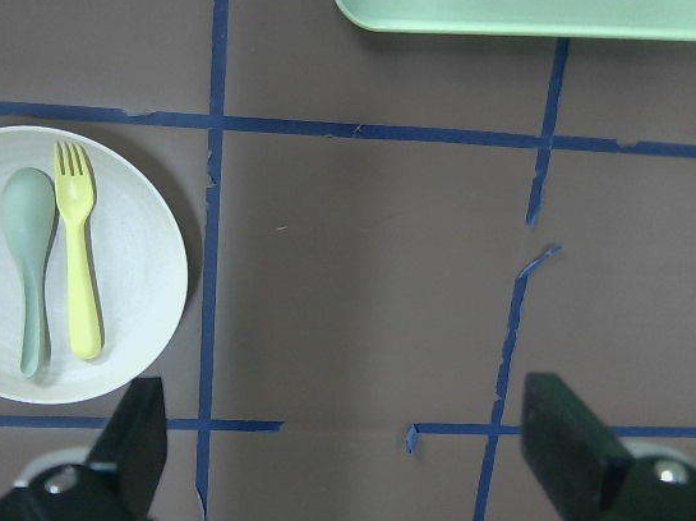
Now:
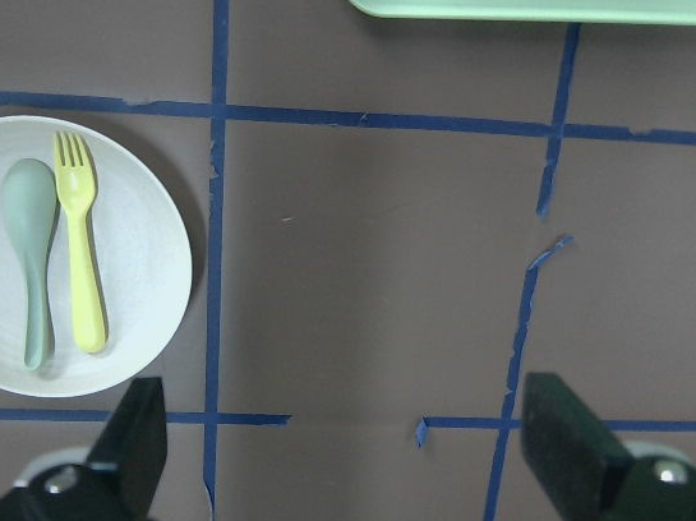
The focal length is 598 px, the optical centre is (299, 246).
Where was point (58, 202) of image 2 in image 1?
[57, 210]
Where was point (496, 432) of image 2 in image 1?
[485, 438]
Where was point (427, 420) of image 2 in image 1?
[417, 426]
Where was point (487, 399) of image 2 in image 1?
[477, 405]
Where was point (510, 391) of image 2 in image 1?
[499, 397]
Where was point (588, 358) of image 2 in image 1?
[576, 365]
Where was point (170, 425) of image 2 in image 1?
[168, 427]
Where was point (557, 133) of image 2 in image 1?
[546, 145]
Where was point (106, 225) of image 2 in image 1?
[104, 233]
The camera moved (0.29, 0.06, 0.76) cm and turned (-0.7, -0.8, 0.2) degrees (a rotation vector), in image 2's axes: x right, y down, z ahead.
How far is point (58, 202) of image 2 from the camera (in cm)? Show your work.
Match in image 1: (57, 210)
Lens distortion: small
With the camera's turn undone = (57, 210) rotated by (0.7, 0.8, -0.2) degrees = (66, 204)
Parallax in x = 66 - 58 = 8 px, too small to triangulate
Depth by eye ≈ 41.8 cm
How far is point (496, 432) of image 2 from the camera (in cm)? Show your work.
Match in image 1: (485, 438)
Lens distortion: small
With the camera's turn undone = (485, 438) rotated by (0.7, 0.8, -0.2) degrees = (494, 430)
Parallax in x = 494 - 496 = -2 px, too small to triangulate
Depth by eye ≈ 48.7 cm
